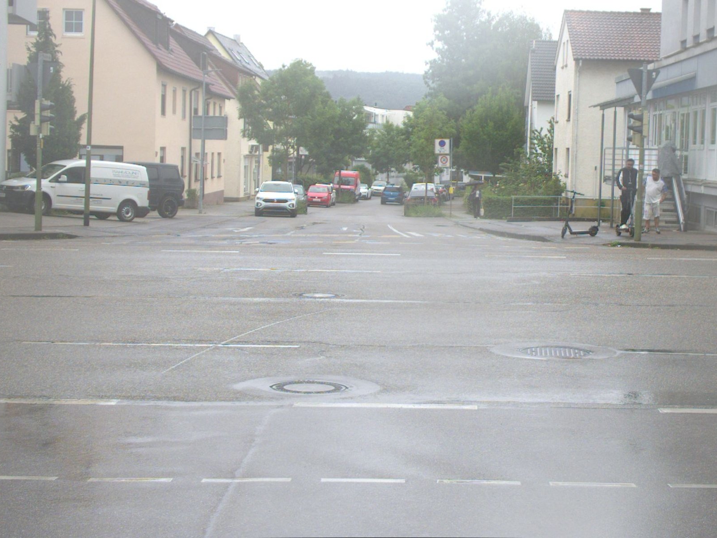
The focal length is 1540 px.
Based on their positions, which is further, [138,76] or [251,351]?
[138,76]

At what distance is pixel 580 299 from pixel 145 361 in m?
8.05

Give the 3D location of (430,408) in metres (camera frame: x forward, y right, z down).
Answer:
(12.75, 0.60, 1.15)

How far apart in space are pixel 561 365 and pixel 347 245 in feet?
54.7

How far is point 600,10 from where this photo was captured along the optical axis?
77.7 m

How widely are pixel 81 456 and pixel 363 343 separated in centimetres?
647

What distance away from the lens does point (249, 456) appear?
10464 mm

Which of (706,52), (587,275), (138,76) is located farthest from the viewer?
(138,76)

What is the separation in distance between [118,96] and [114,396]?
178 feet

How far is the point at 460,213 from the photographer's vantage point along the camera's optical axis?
77592 mm

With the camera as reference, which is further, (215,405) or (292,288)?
(292,288)

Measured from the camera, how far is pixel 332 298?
21.1 metres

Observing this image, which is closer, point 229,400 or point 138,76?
point 229,400

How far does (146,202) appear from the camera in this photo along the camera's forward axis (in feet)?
158

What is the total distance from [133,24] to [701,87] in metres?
29.4

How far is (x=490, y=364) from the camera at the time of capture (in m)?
15.3

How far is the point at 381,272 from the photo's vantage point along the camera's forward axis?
2475 cm

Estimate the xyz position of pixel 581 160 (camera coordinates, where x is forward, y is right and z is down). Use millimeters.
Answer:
(76680, 11189, -5377)

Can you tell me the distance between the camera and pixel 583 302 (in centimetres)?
2106

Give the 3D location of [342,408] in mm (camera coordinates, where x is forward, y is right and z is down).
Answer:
(12547, -130, 1133)

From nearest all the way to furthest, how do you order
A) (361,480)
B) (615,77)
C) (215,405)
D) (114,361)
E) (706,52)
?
(361,480), (215,405), (114,361), (706,52), (615,77)

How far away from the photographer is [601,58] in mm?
73493

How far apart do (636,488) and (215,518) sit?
8.83 ft
